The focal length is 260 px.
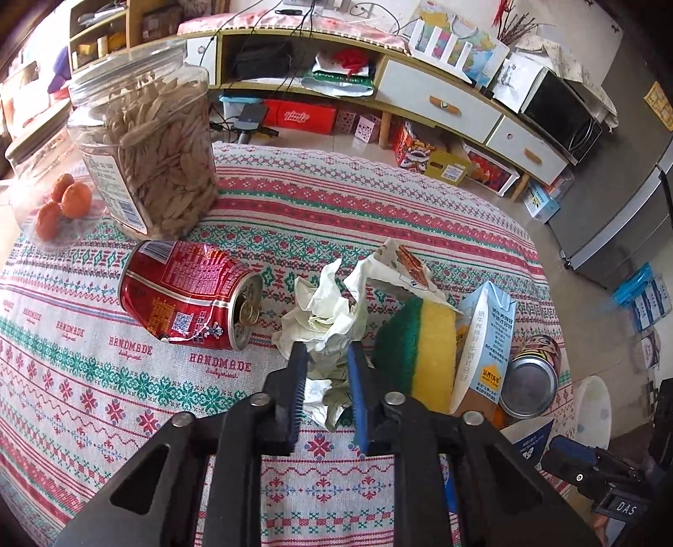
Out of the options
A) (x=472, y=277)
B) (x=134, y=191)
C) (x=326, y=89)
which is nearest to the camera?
(x=134, y=191)

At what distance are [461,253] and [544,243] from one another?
3.871 feet

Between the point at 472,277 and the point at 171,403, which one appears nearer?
the point at 171,403

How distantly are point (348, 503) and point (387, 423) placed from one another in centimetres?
11.0

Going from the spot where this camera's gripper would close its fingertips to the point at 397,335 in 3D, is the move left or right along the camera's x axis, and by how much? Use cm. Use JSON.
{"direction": "right", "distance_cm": 4.0}

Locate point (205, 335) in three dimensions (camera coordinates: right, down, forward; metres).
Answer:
(-0.065, 0.027, 0.121)

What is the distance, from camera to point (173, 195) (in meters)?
0.158

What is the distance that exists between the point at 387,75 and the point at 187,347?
0.909 m

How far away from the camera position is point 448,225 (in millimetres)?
265

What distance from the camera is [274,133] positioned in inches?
29.55

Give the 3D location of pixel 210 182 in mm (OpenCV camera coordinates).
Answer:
(-100, -85, 188)

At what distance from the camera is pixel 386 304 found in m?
0.198

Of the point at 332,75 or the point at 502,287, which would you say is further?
the point at 332,75

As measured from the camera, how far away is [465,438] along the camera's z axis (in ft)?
0.186

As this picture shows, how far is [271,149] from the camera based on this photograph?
25.9 centimetres

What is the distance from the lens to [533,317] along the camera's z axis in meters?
0.232

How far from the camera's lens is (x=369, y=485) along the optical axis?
13.0 cm

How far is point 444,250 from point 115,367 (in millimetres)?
306

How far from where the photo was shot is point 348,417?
0.152 m

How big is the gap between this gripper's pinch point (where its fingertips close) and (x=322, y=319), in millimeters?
18

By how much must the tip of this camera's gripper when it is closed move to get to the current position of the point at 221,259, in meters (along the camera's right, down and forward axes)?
(-0.062, -0.049, 0.009)

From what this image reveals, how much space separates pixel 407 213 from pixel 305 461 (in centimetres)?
24.3

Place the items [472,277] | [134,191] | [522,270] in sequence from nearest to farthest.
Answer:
[134,191] < [472,277] < [522,270]

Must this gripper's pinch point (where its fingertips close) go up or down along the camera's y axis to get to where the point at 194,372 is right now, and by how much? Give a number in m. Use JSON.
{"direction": "down", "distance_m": 0.021}

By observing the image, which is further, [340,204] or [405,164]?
[405,164]

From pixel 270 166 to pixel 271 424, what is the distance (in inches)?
9.48

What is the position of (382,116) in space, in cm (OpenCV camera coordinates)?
(19.9, -62.3, 80.1)
